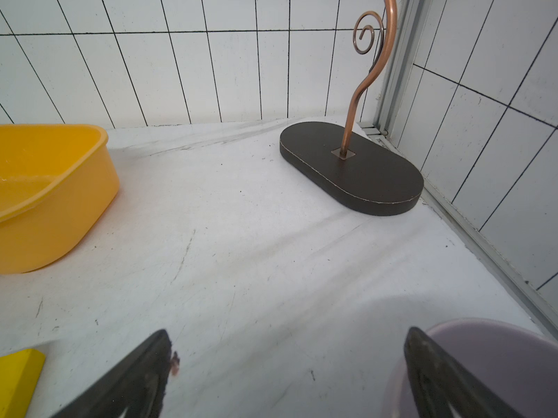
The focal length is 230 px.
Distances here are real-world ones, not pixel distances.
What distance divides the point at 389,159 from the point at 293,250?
0.19m

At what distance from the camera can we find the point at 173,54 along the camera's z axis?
15.15 inches

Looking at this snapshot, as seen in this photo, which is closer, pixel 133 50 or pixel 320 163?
pixel 320 163

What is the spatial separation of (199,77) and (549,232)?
50.4cm

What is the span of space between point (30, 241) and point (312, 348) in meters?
0.23

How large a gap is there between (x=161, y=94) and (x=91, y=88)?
109 millimetres

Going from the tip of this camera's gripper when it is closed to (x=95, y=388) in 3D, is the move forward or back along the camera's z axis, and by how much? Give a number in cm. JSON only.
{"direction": "back", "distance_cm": 2.8}

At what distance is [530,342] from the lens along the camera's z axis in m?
0.11

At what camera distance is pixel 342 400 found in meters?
0.14

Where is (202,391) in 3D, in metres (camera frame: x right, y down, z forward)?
(-0.048, 0.108, 0.150)

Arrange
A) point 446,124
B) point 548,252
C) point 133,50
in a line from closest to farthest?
point 548,252, point 446,124, point 133,50

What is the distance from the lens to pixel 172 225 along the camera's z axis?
0.26 m

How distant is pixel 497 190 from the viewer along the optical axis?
275 mm

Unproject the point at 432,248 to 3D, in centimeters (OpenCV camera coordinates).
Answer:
(15.3, 3.7, 22.8)

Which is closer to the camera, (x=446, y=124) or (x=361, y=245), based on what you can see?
(x=361, y=245)

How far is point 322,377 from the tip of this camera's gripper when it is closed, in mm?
83

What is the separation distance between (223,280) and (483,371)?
17.9 centimetres

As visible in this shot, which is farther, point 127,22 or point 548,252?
point 127,22

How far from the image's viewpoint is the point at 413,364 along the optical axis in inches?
3.47

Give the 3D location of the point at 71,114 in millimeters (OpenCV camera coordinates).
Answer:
(-360, -153, 416)

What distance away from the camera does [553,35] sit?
21.4cm

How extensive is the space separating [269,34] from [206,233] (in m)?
0.33

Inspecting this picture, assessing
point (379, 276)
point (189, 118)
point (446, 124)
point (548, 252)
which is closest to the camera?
point (379, 276)

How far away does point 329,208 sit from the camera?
272 mm

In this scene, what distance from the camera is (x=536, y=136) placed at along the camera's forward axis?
0.23 meters

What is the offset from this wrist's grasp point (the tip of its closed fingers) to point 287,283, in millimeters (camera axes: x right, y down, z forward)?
(4, 10, 108)

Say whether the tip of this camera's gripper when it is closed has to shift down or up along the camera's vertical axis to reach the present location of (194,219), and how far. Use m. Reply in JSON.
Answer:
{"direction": "up", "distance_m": 0.040}
